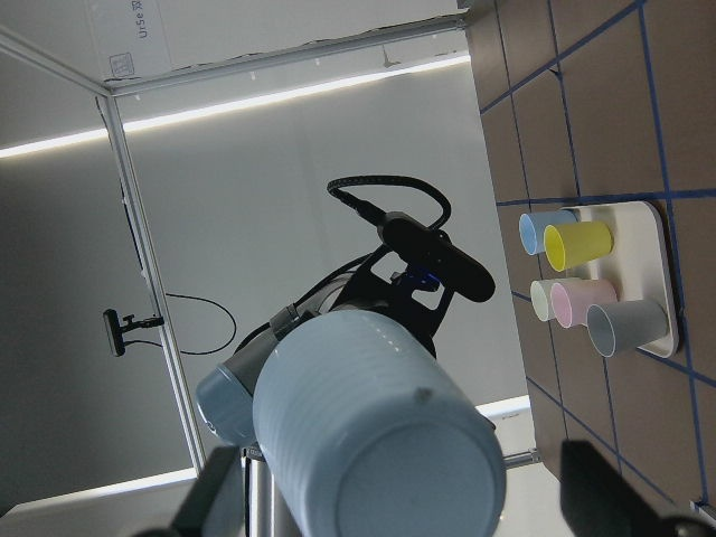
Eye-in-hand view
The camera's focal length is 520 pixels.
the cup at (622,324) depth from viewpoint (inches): 27.6
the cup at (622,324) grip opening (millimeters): 63
